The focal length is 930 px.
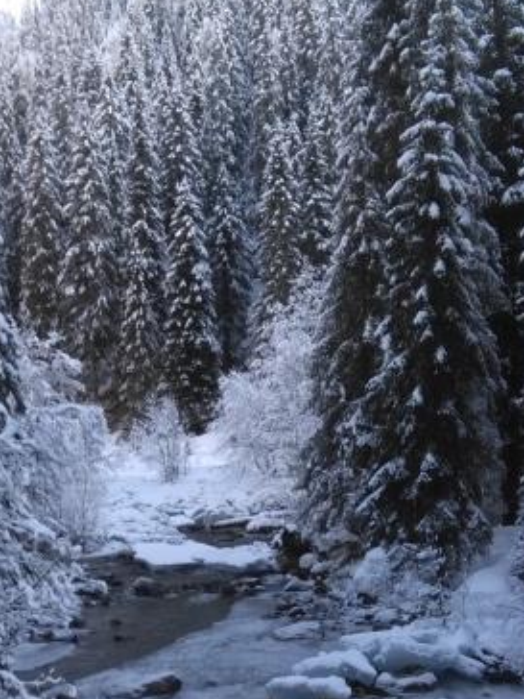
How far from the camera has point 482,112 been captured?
75.7 feet

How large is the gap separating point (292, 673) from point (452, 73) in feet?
42.2

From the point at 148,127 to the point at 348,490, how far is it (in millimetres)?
37903

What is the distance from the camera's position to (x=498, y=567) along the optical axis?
65.4 feet

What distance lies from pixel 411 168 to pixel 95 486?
1542cm

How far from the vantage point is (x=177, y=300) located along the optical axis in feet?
149

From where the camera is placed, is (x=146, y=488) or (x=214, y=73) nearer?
(x=146, y=488)

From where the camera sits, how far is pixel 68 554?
34.3ft

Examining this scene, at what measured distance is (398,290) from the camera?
67.6 feet

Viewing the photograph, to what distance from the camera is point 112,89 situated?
62.2 meters

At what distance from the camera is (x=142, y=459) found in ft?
145

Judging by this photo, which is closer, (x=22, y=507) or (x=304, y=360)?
(x=22, y=507)

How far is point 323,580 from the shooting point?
23.8 metres

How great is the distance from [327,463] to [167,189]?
32.9 metres

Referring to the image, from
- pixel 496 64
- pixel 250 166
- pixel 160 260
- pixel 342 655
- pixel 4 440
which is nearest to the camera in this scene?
pixel 4 440

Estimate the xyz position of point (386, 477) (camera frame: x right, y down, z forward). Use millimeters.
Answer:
(2629, 2722, 19870)

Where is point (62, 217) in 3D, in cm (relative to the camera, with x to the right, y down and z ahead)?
(-1061, -691, 4985)

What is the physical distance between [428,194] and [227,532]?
17402mm

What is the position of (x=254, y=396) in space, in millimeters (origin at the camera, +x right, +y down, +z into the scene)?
(-315, 1844, 36106)

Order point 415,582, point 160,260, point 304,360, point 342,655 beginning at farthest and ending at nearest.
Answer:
point 160,260, point 304,360, point 415,582, point 342,655

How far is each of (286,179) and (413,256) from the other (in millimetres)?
27790

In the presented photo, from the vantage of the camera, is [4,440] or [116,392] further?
[116,392]

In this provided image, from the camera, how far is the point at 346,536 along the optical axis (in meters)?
22.7
